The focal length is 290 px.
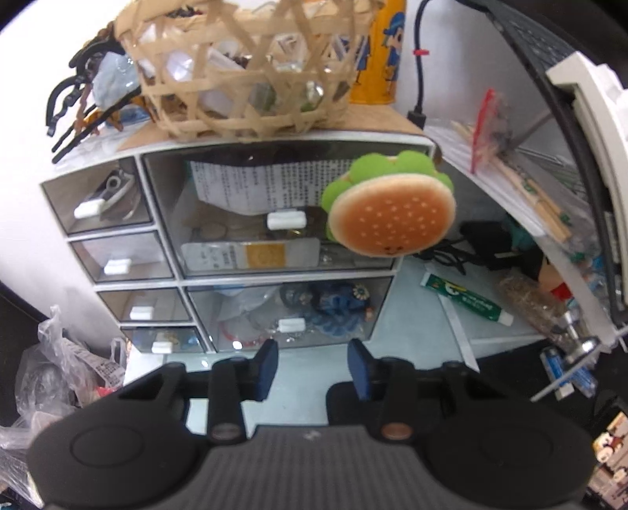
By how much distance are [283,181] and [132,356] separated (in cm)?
22.6

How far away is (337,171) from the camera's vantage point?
0.460 feet

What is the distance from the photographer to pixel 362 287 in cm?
21.6

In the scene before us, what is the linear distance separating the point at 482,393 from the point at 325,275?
0.129 m

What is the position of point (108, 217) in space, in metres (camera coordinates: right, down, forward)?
(-0.120, -0.034, 0.138)

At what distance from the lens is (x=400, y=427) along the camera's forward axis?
0.060 m

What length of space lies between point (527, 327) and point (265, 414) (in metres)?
0.301

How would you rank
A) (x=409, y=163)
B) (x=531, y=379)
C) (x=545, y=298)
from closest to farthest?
(x=409, y=163) → (x=531, y=379) → (x=545, y=298)

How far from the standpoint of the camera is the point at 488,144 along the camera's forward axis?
0.170 meters

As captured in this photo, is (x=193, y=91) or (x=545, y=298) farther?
(x=545, y=298)

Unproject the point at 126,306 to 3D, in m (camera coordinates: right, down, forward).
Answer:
(-0.146, 0.024, 0.193)

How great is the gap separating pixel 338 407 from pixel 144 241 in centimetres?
18.8

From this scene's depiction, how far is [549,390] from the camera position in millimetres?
141

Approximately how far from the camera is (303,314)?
0.226 m

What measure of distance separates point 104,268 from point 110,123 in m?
0.097

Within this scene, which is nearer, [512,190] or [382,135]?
[382,135]

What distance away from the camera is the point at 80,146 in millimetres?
130

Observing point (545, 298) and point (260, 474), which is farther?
point (545, 298)

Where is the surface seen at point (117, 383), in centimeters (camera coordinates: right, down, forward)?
(-37.2, 20.4, 43.5)

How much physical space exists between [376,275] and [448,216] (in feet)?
0.254

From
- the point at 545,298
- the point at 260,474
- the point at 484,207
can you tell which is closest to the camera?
the point at 260,474

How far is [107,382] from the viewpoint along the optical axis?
16.73 inches

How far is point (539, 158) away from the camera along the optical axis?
0.871ft
